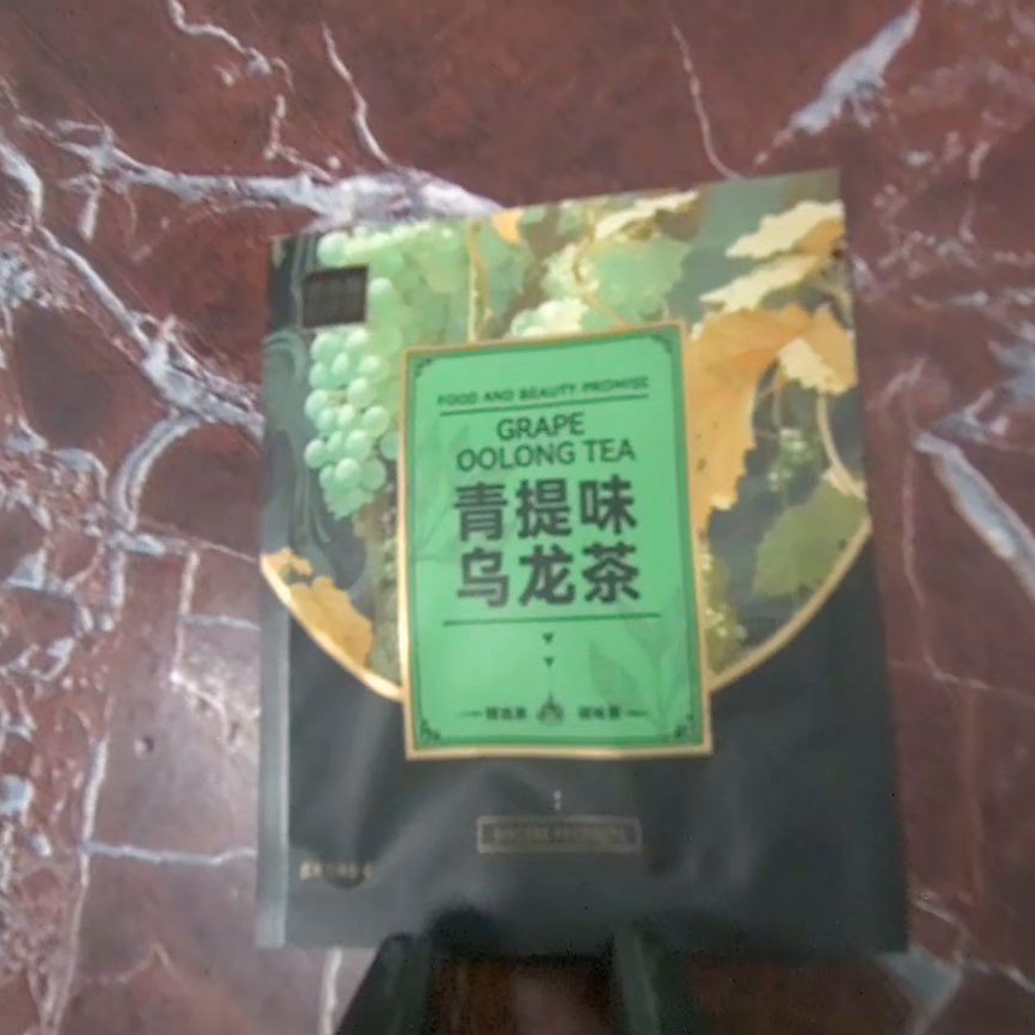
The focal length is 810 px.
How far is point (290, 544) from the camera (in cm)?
11.2
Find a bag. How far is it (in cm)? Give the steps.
Location: (581, 701)
Endpoints: (261, 565), (872, 563)
Size in pixels = √((872 - 261)² + (565 - 563)²) = 611 px
Actual size ≈ 8.0 cm
Distance from the camera = focal length × actual size / size in pixels = 810 × 8.0 / 611 = 10.6 cm
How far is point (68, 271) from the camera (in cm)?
12.9
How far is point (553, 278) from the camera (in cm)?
11.1
